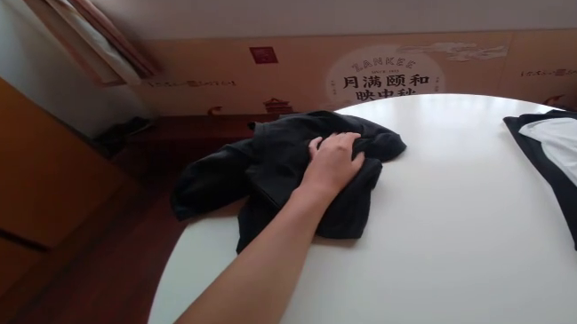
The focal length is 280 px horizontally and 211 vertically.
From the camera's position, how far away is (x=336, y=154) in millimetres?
434

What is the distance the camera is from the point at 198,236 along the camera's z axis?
0.48m

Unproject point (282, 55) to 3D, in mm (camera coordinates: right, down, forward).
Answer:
(-41, -635, 1284)

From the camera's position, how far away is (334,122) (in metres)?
0.52

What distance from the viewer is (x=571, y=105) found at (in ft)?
3.66

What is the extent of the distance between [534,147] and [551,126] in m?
0.07

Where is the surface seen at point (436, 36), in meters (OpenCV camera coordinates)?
(0.602, -0.718, 1.012)

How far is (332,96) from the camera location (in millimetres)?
1428

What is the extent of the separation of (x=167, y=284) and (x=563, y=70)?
165.3cm

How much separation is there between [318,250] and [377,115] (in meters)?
0.46

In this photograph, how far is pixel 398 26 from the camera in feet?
3.37

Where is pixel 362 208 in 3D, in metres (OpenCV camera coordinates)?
(0.103, 0.089, 0.419)

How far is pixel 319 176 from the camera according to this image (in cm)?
41.8

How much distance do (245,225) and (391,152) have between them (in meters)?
0.26

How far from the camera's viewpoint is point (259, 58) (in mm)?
1338

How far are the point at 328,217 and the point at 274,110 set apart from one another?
129.7 cm

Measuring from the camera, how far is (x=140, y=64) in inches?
59.26

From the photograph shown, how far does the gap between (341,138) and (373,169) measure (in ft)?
0.27
